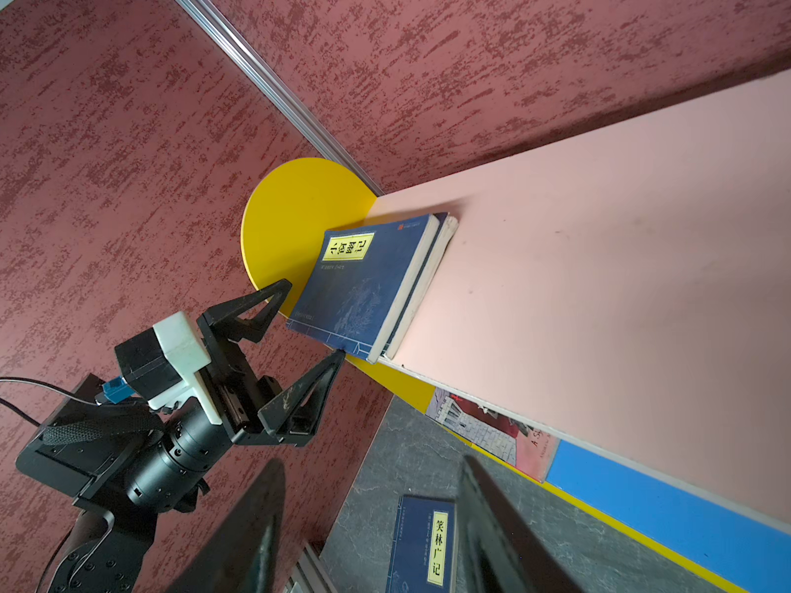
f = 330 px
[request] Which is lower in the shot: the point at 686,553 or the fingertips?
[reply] the point at 686,553
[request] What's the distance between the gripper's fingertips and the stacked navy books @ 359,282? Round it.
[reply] 9 inches
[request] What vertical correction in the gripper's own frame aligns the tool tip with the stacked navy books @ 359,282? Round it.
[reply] down by 2 inches
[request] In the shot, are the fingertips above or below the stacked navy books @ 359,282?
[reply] below
